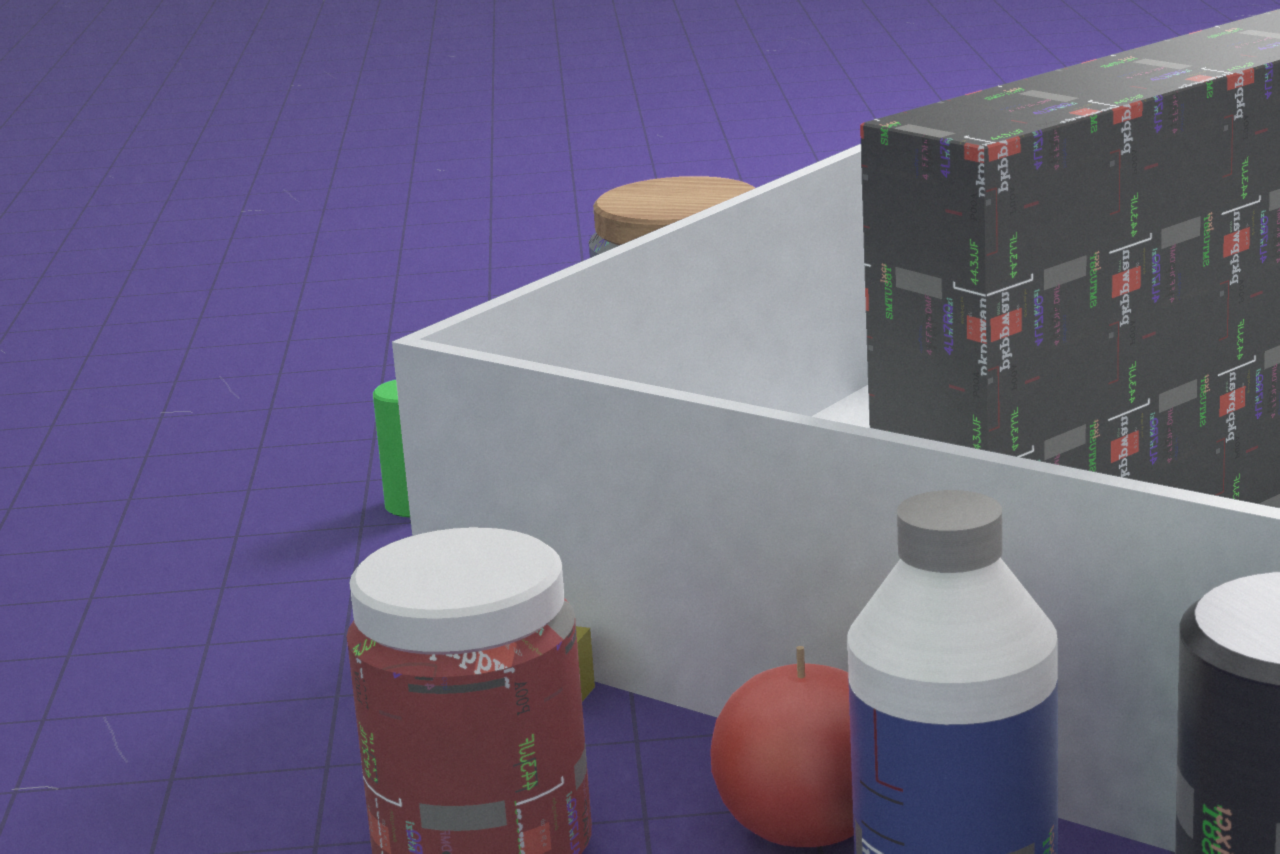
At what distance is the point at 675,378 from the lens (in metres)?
1.031

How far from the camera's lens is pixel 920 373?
816 millimetres

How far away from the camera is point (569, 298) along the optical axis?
0.963 metres

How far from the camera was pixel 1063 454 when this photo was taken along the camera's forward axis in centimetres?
82.7

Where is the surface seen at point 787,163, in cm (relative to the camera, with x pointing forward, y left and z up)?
(158.6, -9.8, 17.6)

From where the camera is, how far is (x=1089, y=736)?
2.472 feet

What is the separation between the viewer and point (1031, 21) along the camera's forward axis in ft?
6.479

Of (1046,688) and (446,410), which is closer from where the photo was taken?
(1046,688)

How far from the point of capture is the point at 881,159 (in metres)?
0.802

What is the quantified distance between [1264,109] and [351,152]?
37.21 inches

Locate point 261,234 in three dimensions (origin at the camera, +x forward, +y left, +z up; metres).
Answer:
(1.502, 0.239, 0.122)

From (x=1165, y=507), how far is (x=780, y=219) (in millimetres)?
396

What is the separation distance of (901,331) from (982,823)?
20.0 centimetres

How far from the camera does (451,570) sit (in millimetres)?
736

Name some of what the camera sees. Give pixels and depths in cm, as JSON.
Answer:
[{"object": "jar", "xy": [468, 697], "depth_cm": 71.4}]

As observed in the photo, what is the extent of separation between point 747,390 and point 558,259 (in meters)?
0.354

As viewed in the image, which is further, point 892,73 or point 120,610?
point 892,73

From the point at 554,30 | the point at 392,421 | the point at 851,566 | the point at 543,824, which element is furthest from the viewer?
the point at 554,30
